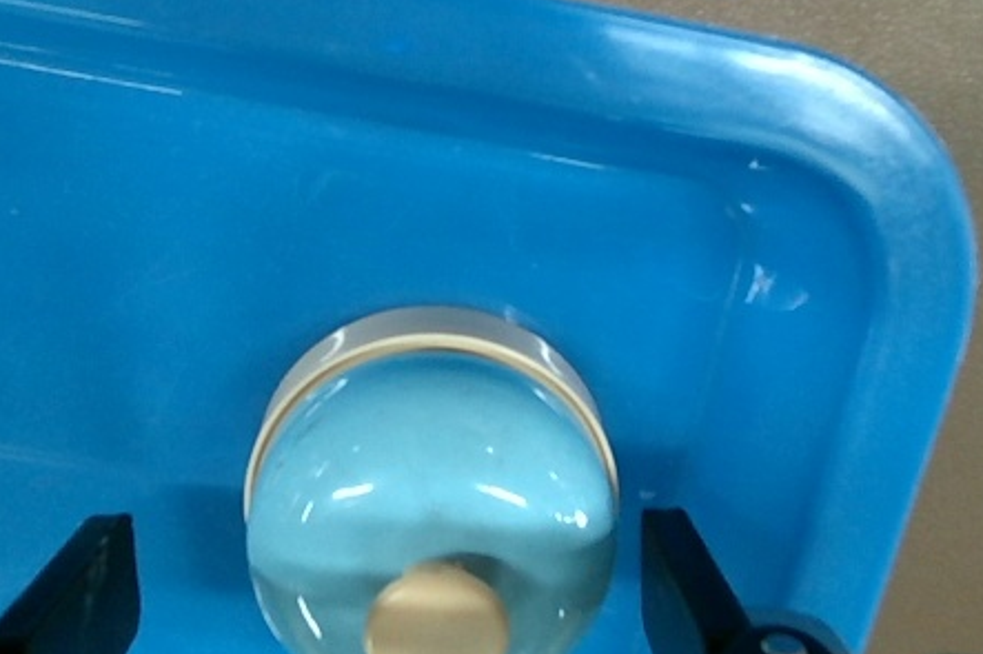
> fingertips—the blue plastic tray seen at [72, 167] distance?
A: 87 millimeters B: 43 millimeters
A
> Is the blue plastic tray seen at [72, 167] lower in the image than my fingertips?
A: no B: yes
A
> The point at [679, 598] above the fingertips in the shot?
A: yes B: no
B
